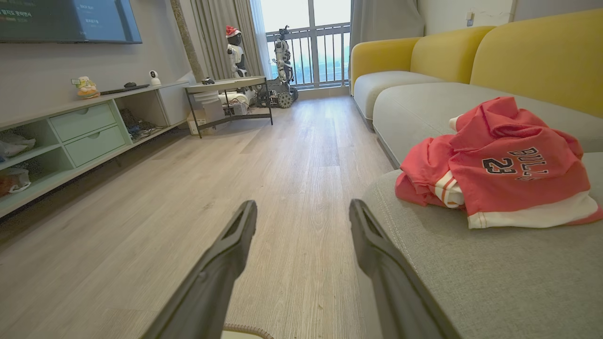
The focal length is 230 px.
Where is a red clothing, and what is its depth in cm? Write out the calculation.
Pixel: (501, 170)
Edges: (498, 98), (499, 226)
Apparent size = sqrt((499 - 498)**2 + (226 - 98)**2) = 128 px
True size ~ 16.8 cm
Depth = focal length * true size / apparent size = 230 * 16.8 / 128 = 30.2 cm
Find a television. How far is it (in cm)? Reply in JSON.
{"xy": [49, 19], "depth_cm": 148.8}
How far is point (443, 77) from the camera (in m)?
1.798
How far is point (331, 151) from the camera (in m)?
1.579
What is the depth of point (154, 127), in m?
2.051
